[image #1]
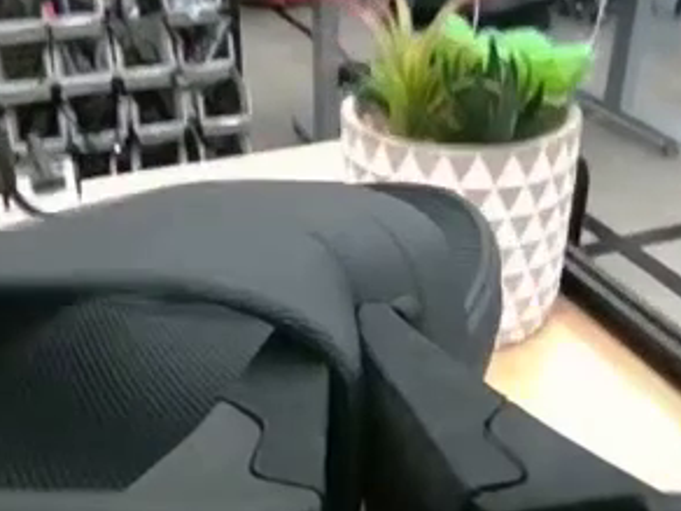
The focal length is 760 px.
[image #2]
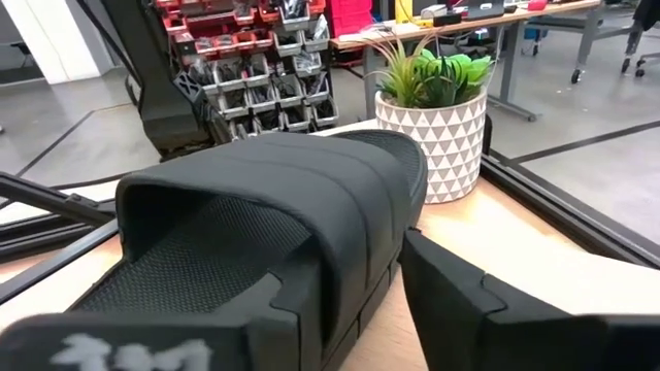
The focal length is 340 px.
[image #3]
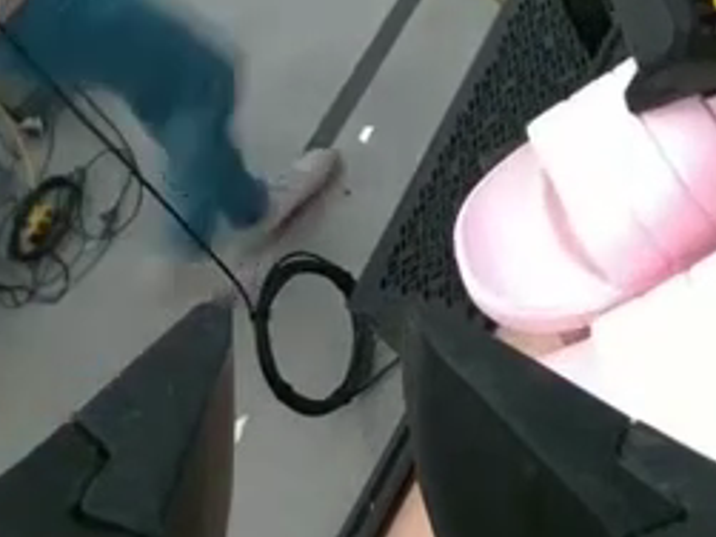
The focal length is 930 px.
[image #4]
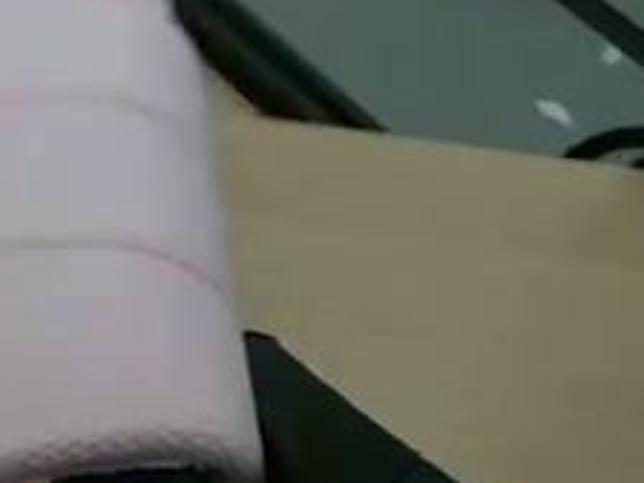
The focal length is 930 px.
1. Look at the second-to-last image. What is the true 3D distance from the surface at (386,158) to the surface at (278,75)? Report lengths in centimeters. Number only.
49.9
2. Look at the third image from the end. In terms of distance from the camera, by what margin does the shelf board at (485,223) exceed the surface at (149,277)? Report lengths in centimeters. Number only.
23.7
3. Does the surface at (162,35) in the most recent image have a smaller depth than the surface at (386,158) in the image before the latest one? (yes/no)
yes
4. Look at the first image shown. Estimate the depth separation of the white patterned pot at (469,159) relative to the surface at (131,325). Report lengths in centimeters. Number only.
26.4
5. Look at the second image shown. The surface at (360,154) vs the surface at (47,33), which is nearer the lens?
surface at (360,154)
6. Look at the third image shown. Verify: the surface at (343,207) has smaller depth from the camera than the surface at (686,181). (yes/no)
no
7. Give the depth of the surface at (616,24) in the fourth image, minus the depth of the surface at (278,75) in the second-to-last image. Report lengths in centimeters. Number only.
-66.7
